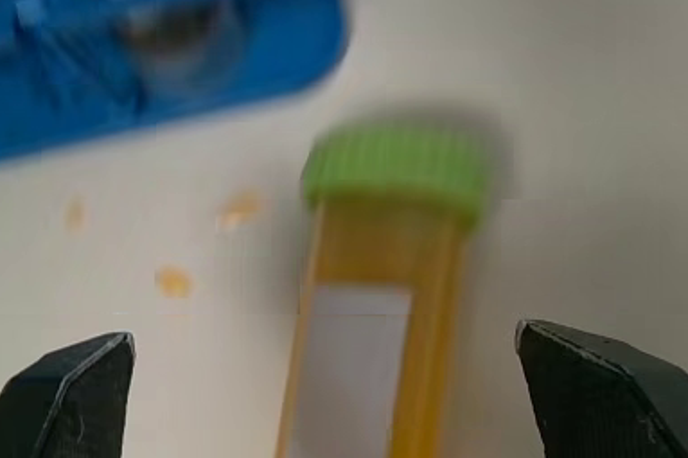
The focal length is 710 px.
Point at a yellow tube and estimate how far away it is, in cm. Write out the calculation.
Position in the image: (397, 191)
Edge pixels: (284, 416), (437, 435)
Apparent span = sqrt((437 - 284)^2 + (435 - 416)^2) = 154 px
Real span: about 2.7 cm
Distance = focal length * real span / apparent span = 710 * 2.7 / 154 = 12.4 cm
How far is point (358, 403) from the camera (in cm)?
12.2
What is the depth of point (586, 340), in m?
0.089
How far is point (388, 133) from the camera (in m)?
0.124
